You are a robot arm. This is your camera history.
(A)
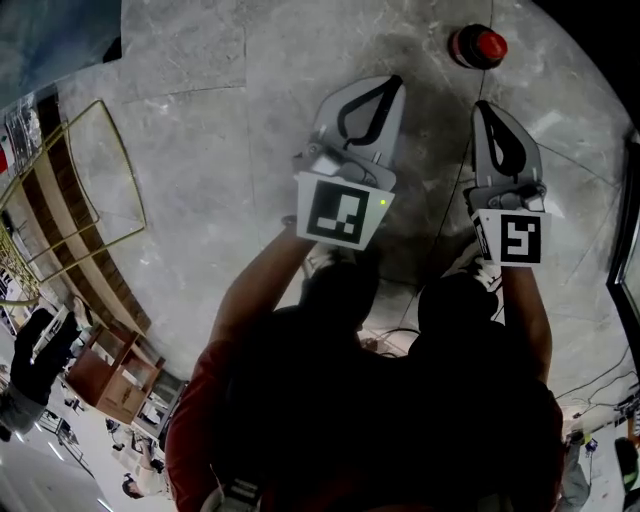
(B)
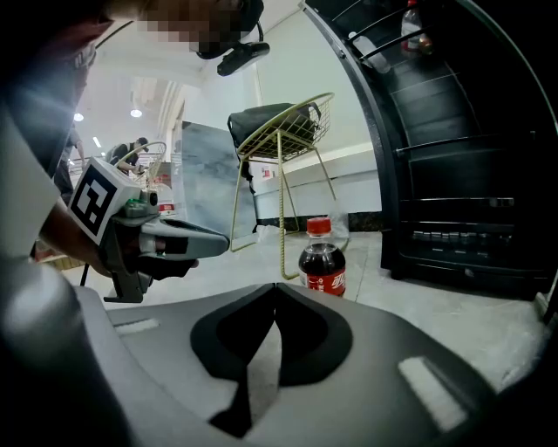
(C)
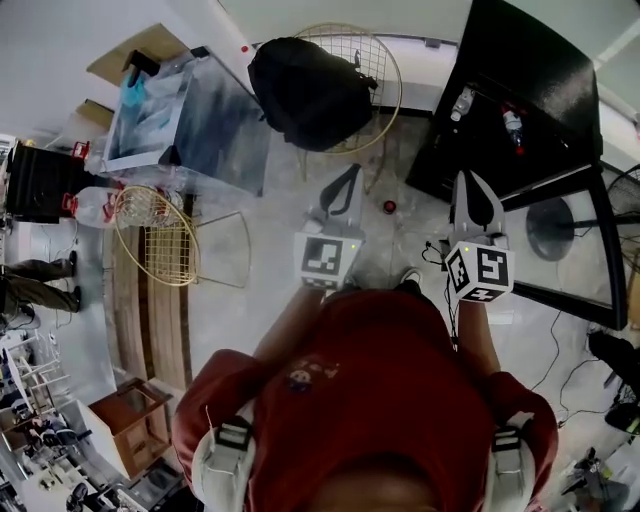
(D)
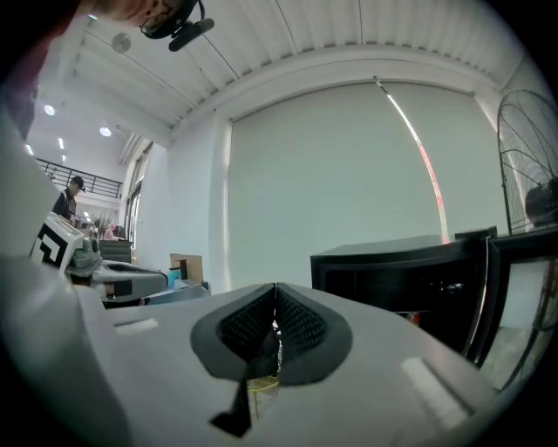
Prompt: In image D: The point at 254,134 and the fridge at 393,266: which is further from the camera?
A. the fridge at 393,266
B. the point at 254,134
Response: B

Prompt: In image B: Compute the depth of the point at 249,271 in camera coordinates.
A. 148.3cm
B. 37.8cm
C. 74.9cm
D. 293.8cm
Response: B

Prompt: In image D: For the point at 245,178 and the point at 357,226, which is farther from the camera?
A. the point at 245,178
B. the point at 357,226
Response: A

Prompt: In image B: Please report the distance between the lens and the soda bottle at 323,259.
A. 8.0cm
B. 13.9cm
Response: B

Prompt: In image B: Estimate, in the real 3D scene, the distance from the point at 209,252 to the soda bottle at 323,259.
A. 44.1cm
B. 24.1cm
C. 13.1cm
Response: C

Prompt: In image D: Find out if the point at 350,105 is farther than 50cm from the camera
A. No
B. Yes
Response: B

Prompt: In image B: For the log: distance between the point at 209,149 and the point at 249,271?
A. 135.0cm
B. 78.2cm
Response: B

